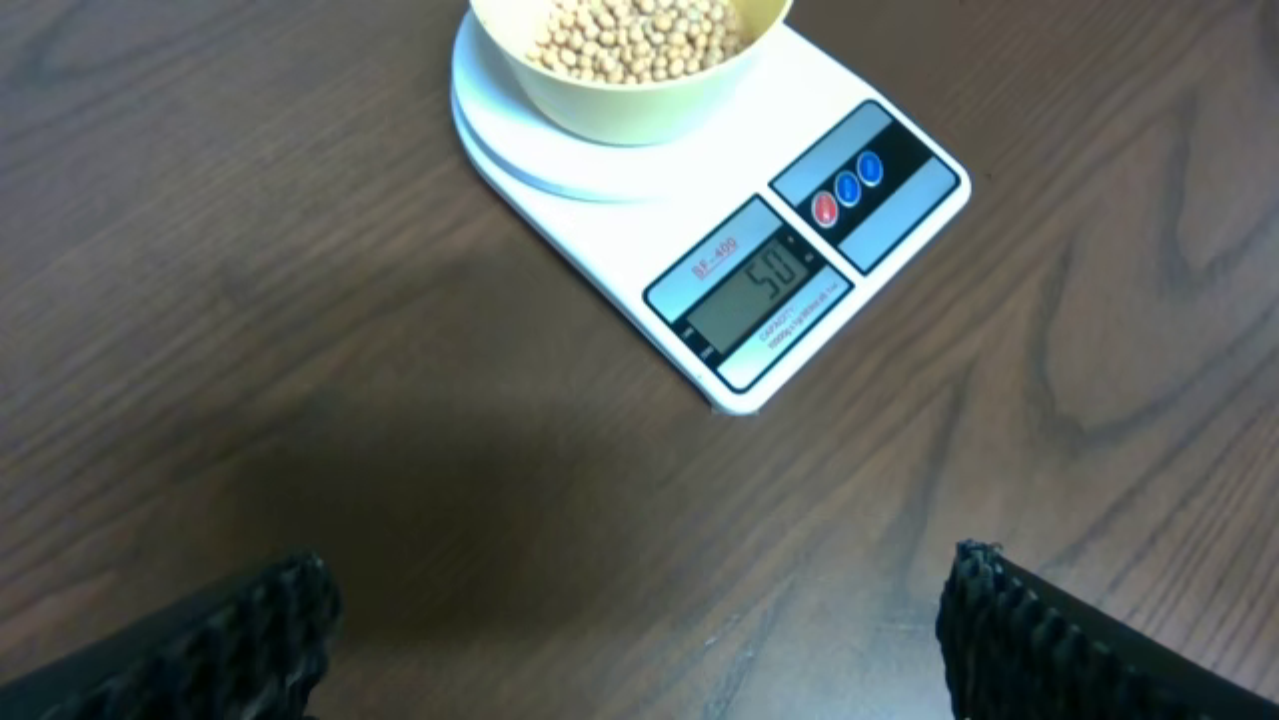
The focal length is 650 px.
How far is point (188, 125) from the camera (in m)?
0.31
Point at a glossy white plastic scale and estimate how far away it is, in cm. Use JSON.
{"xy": [624, 207], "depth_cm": 26.0}
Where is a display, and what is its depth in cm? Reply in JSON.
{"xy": [770, 273], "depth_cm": 25.5}
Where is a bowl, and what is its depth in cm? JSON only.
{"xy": [610, 113], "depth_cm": 22.4}
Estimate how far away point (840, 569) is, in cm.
23.0
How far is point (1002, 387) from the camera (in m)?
0.26
